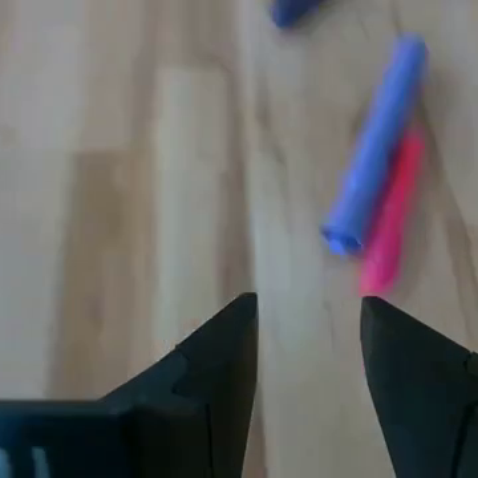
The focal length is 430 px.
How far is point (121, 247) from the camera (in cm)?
19.7
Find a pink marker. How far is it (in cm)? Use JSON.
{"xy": [380, 267], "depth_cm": 18.4}
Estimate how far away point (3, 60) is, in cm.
24.0
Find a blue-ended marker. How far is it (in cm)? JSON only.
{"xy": [345, 230], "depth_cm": 18.3}
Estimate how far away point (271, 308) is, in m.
0.186
